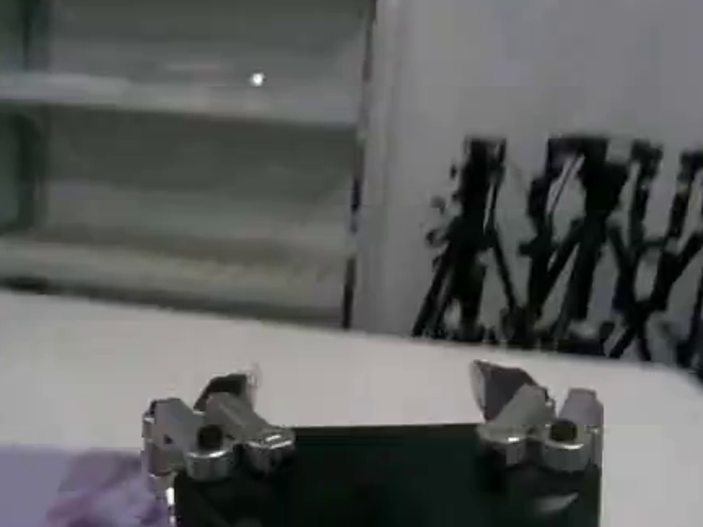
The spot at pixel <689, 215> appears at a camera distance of 132.4 cm.
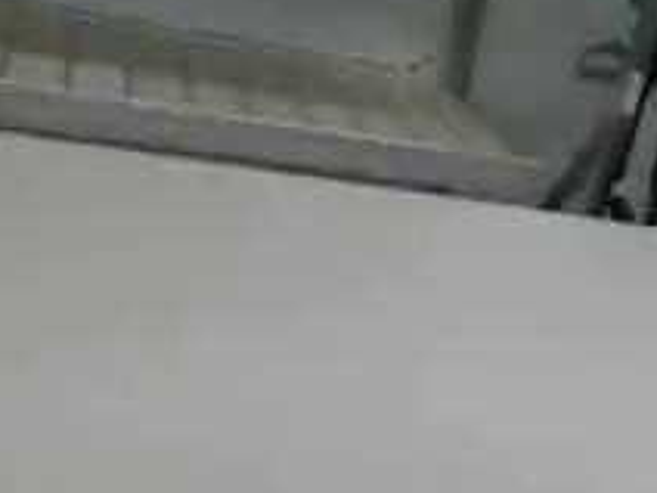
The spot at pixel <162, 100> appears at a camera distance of 104.1 cm.
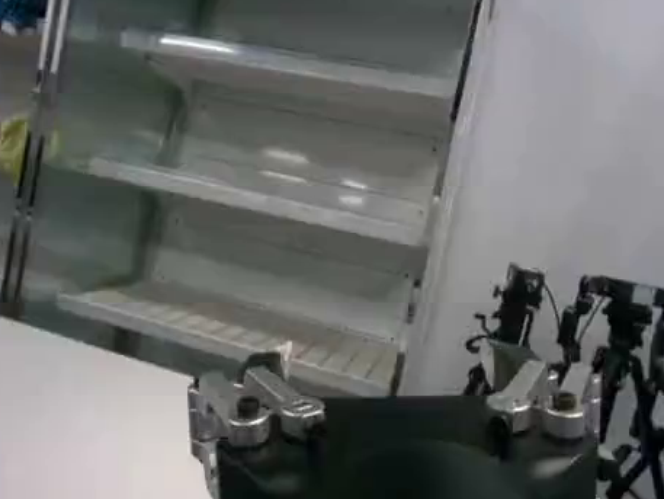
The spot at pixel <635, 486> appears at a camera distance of 125.8 cm.
